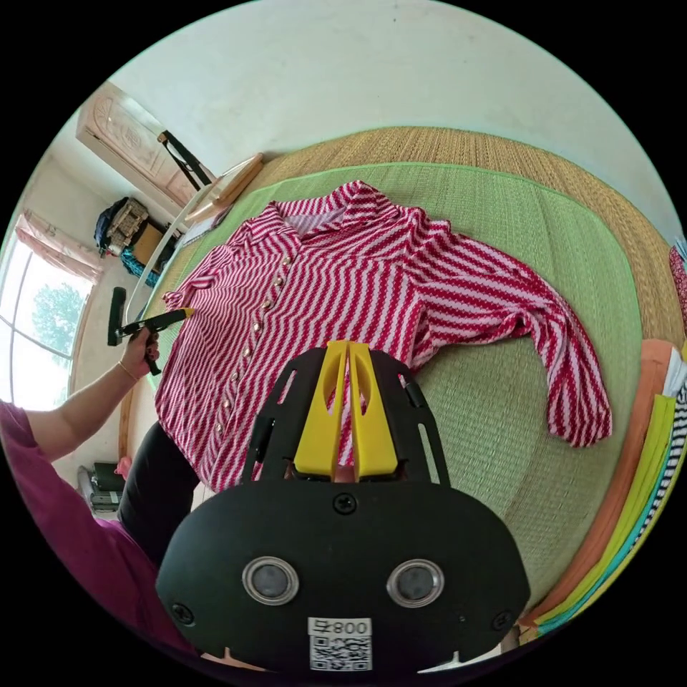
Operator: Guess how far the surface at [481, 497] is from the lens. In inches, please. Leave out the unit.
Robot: 5.8
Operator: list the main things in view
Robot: shirt, woven mats, gripper, person's arm, window, folded fabrics, bags
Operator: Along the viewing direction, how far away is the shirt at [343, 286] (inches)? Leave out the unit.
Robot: 10.6
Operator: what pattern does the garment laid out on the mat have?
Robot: It has red and white stripes.
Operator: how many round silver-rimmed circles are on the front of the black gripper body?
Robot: two
